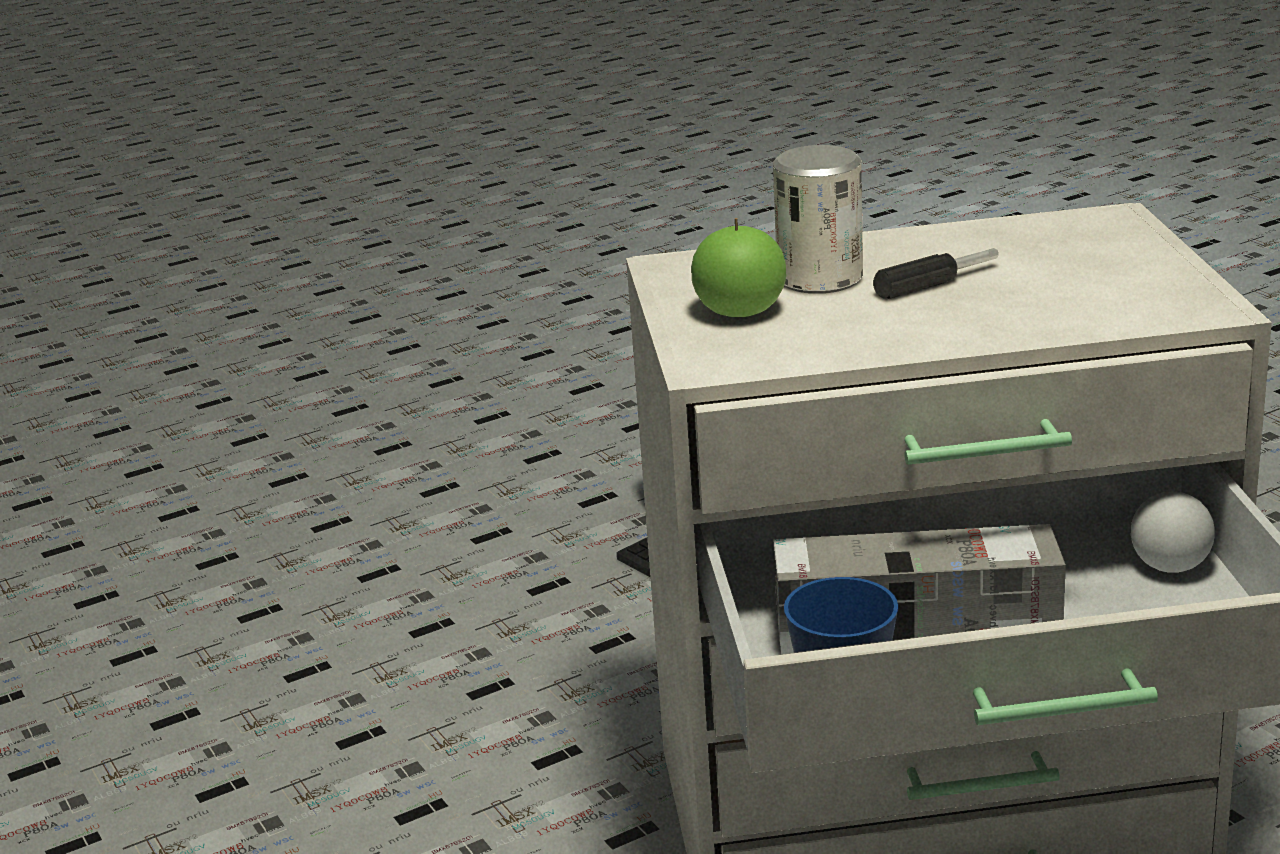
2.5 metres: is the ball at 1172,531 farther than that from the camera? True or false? false
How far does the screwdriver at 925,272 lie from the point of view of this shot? The screwdriver at 925,272 is at a depth of 1.58 metres.
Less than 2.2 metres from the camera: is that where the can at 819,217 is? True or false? true
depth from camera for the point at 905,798 The distance from the camera to the point at 905,798 is 1.63 metres.
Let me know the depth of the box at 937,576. The distance between the lens and the box at 937,576 is 1.46 metres.
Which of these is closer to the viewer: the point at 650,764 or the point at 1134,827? Of the point at 650,764 and the point at 1134,827, the lower depth value goes to the point at 1134,827.
